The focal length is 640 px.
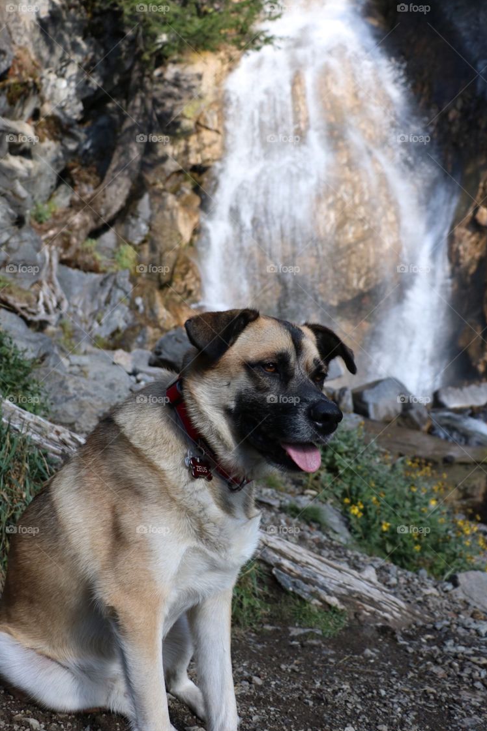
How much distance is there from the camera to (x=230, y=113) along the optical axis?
1745 cm

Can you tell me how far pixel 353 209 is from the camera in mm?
17433

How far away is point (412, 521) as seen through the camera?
20.4ft

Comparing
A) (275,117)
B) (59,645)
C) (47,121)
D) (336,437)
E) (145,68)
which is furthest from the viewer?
(275,117)

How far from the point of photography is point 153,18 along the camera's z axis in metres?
13.4

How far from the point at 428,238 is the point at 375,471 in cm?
1246

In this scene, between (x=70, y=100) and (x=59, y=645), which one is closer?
(x=59, y=645)

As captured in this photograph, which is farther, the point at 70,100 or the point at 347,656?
the point at 70,100

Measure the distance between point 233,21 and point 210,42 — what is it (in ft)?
2.18

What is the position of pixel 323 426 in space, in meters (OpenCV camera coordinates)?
(0.33, 0.25, 2.62)

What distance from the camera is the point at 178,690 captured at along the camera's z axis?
3118 mm

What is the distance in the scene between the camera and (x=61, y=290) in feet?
39.3

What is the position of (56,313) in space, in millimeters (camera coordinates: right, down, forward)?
(-3181, -886, 10768)

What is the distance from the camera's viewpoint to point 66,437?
14.8ft

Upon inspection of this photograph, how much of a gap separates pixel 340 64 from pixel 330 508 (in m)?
16.2

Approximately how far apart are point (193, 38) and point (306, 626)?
1345 cm

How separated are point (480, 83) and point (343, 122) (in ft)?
13.0

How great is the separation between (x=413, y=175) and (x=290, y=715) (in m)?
17.1

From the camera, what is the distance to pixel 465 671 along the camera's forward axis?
4.00m

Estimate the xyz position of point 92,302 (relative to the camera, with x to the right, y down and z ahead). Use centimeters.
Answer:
(-309, -128, 1294)

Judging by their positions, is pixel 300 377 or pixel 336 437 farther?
pixel 336 437

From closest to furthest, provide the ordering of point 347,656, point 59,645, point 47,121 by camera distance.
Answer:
point 59,645, point 347,656, point 47,121

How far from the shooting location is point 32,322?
9.51 meters
